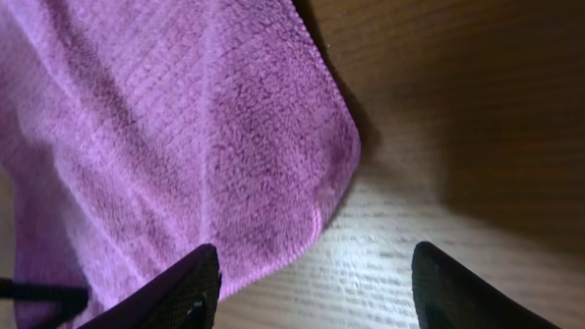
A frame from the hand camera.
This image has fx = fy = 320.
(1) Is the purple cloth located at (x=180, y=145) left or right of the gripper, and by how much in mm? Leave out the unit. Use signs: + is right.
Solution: -69
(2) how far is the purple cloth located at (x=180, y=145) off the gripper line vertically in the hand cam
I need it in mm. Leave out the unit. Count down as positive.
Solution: -5
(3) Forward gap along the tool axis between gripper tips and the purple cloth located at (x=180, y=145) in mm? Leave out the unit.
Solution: 79
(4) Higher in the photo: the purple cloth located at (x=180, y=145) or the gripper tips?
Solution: the purple cloth located at (x=180, y=145)
